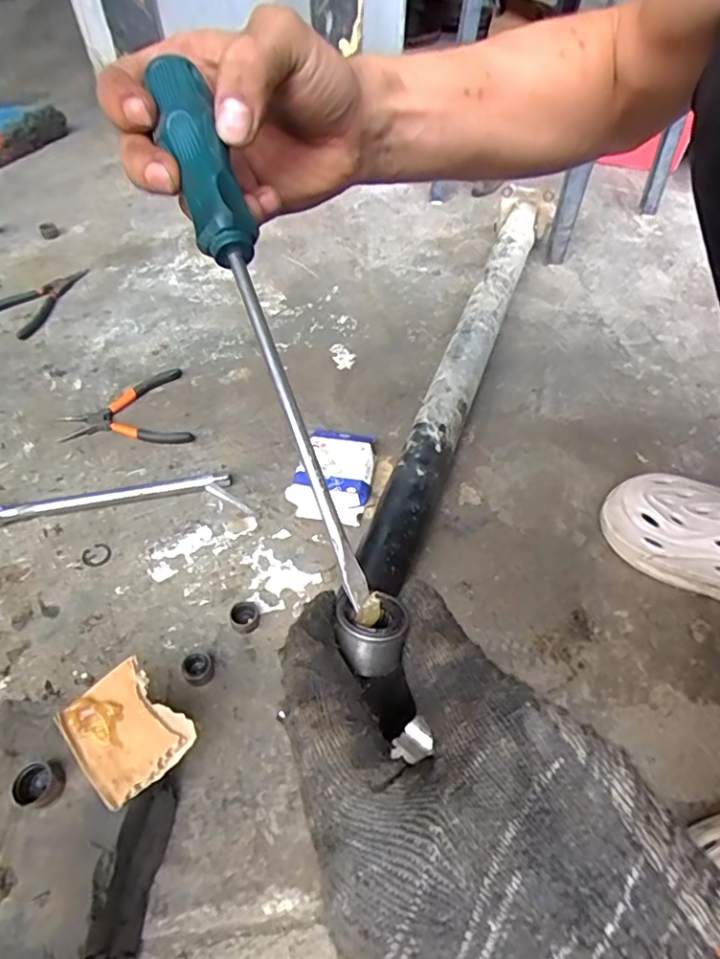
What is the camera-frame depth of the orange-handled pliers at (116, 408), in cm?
64.1
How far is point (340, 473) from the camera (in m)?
0.592
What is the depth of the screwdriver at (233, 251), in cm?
21.9
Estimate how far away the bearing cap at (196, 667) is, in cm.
48.2
